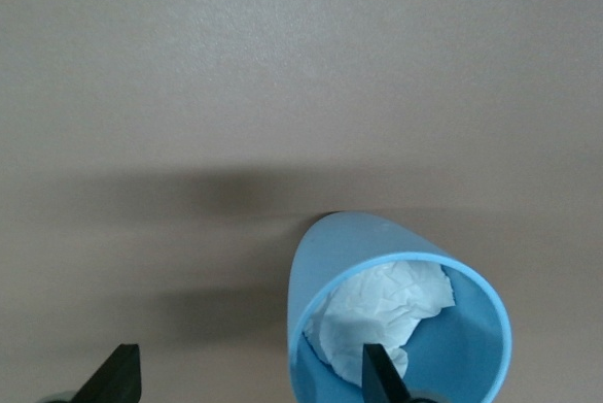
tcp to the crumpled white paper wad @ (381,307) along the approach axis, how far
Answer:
21 millimetres forward.
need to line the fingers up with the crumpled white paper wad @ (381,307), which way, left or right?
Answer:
From what I can see, right.
